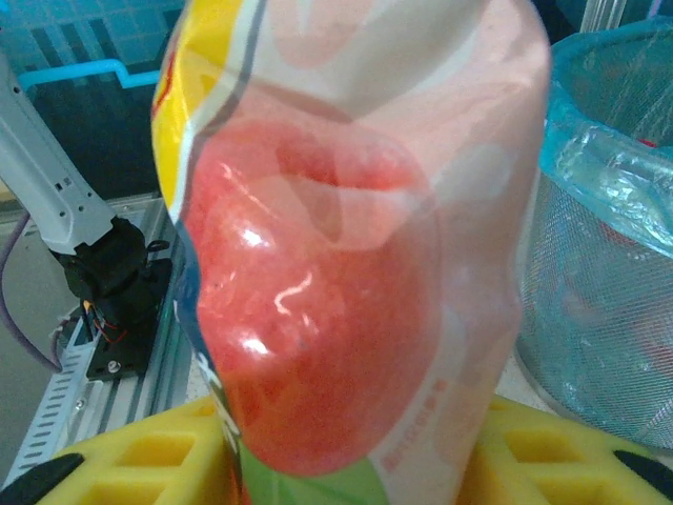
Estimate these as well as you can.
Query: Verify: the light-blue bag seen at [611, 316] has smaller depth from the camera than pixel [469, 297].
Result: no
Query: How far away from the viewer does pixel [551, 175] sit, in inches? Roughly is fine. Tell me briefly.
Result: The depth of pixel [551, 175] is 10 in.
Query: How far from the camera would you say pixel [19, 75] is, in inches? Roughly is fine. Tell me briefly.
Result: From the viewpoint of this photo, pixel [19, 75] is 25 in away.
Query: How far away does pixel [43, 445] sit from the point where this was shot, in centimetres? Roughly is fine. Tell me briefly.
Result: Pixel [43, 445] has a depth from the camera of 43 cm.
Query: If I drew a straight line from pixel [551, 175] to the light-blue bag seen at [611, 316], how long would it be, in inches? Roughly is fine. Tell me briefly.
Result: The light-blue bag seen at [611, 316] lies at a distance from pixel [551, 175] of about 4 in.
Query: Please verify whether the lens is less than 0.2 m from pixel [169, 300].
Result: no
